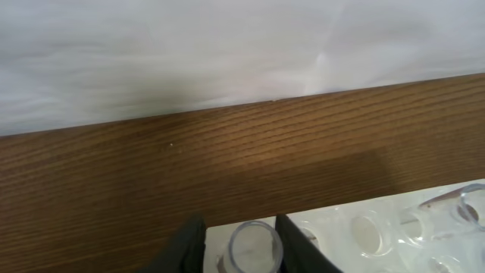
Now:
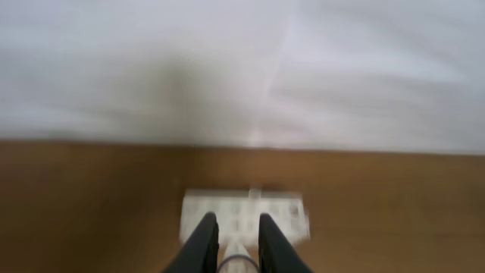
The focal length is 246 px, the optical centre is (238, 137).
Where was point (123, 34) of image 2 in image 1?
out of view
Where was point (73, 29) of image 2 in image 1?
out of view
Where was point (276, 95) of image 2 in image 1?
out of view
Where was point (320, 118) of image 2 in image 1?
[441, 23]
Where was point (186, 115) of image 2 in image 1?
[169, 69]
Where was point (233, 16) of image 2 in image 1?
out of view
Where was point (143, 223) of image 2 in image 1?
out of view
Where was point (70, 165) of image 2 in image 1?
out of view
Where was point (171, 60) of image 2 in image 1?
out of view
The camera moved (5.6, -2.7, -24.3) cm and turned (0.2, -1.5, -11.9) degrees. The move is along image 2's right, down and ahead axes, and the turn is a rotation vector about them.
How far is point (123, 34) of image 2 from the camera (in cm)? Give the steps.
Match in image 1: out of view, so can't triangulate
Estimated depth ~ 30.5 cm
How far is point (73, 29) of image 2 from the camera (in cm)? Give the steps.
Match in image 1: out of view, so can't triangulate
Estimated depth ~ 29.7 cm
